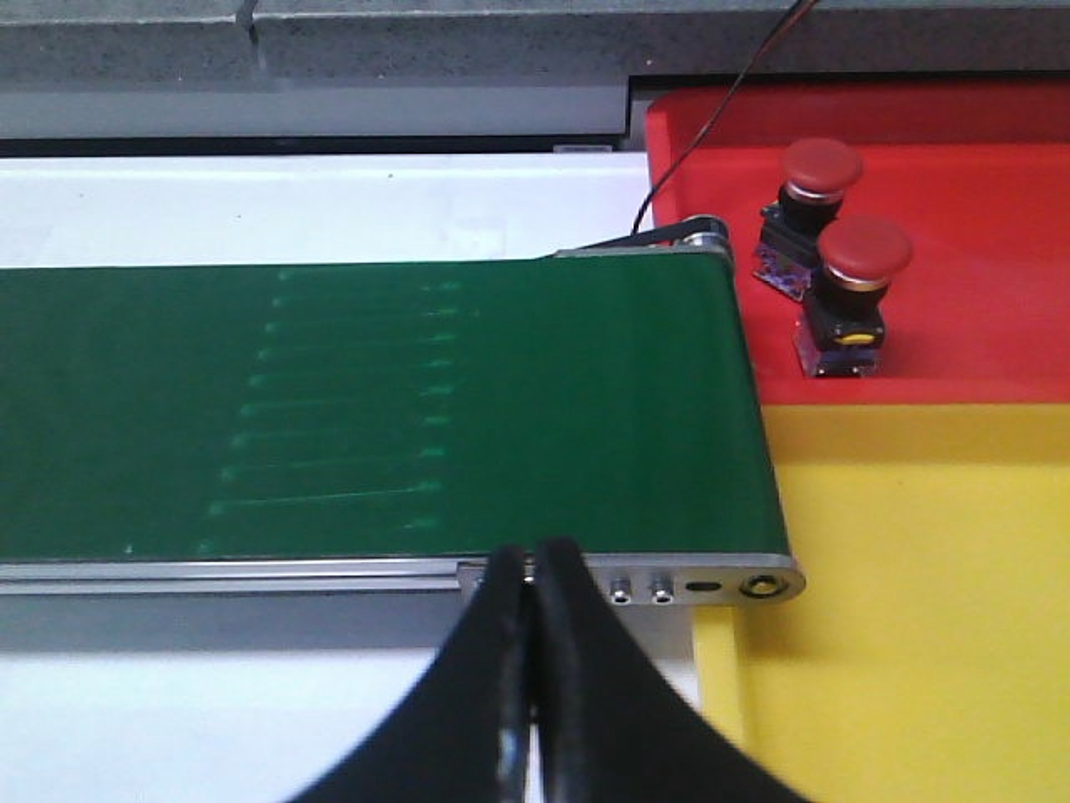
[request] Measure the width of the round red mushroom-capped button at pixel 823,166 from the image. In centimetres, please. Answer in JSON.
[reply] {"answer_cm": 3.6}
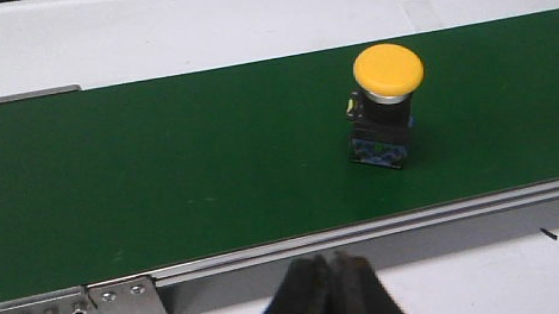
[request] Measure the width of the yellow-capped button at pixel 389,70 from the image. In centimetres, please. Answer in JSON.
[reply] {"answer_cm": 3.7}
